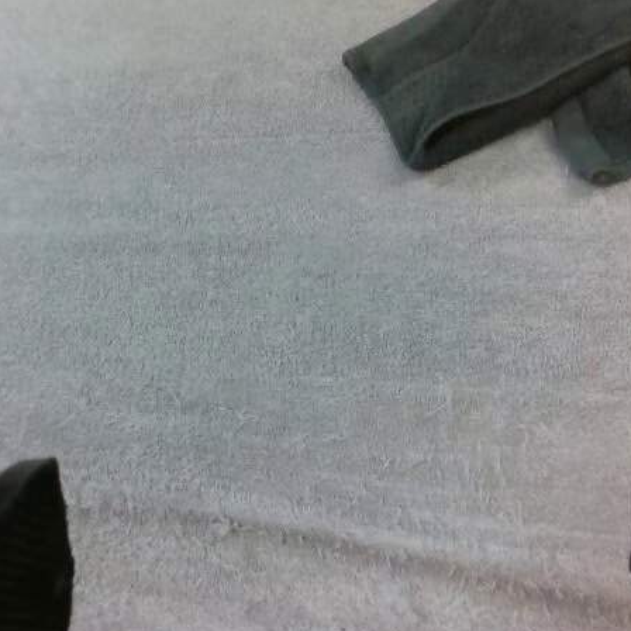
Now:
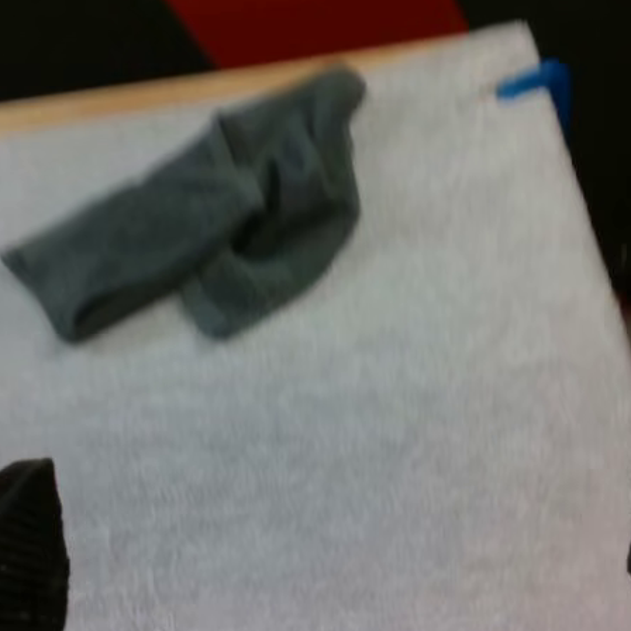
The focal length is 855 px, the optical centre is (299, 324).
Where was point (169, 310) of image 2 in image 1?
[537, 141]
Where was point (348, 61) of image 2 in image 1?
out of view
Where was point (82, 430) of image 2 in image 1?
[424, 272]
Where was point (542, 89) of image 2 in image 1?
out of view
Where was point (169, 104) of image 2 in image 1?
out of view
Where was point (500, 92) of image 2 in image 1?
out of view
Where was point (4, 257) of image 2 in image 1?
[348, 58]
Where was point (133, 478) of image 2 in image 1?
[480, 337]
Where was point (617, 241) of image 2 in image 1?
out of view
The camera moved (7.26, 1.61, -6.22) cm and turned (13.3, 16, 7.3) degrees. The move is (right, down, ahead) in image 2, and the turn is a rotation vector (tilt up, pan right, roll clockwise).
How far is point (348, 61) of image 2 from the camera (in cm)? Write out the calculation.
Same point in image 1: out of view, so can't triangulate
Depth ≈ 71.3 cm
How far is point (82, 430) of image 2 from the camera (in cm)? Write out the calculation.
Same point in image 1: (424, 272)
Lens distortion: small
With the camera's turn undone = (424, 272) rotated by (-13.3, -16, -7.3) degrees = (188, 472)
Parallax in x = 188 − 82 = 106 px
Pixels from centre = 188 − 299 = -111 px
Depth = (focal length × move right − pixels from centre × move ahead) ÷ parallax = (855 × 7.26 − (-111) × (-6.22)) ÷ 106 = (6207.3 − 690.42) ÷ 106 = 5516.88 ÷ 106 = 52.0 cm
